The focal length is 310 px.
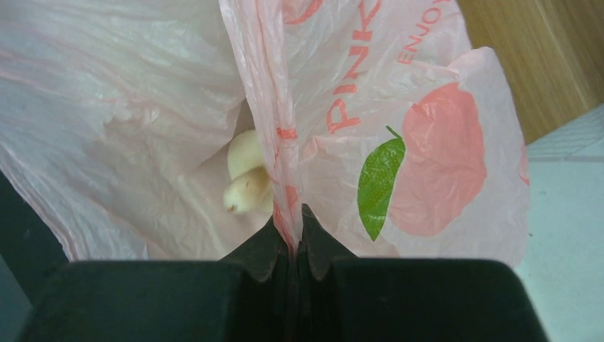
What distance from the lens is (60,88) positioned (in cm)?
27.4

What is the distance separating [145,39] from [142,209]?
15.8 centimetres

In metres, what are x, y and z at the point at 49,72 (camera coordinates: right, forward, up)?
(-0.221, 0.269, 0.087)

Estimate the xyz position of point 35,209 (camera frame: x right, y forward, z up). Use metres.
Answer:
(-0.245, 0.283, -0.036)

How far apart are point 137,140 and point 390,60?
0.244m

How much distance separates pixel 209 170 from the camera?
0.303 metres

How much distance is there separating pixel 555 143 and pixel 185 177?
34.8 centimetres

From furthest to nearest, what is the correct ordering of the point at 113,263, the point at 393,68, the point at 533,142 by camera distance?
the point at 533,142
the point at 393,68
the point at 113,263

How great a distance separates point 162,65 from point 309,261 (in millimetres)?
263

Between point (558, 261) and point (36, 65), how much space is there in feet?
1.775

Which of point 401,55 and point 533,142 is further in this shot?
point 533,142

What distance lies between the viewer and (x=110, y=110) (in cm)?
28.3

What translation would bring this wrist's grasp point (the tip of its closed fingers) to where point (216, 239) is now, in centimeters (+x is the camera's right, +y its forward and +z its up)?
(-7.8, 15.1, -4.8)

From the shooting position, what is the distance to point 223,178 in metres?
0.300

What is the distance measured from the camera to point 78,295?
0.030m

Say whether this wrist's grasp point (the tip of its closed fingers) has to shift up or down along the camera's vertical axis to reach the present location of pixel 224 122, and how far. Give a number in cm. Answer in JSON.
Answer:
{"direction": "up", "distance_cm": 6.2}

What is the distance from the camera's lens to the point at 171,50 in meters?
0.274

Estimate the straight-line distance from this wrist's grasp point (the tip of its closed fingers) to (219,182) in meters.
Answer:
0.169

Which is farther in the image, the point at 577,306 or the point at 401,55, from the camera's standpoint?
the point at 577,306

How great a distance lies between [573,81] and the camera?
0.305m

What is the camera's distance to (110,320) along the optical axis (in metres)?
0.029

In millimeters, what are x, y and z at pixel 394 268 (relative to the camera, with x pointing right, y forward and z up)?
(10, 33, -10)

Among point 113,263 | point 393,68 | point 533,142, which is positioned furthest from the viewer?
point 533,142

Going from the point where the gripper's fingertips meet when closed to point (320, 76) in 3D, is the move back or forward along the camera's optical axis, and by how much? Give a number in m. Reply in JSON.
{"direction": "forward", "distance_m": 0.112}

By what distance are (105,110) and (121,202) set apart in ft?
0.290

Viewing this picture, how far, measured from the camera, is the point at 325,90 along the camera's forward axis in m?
0.262
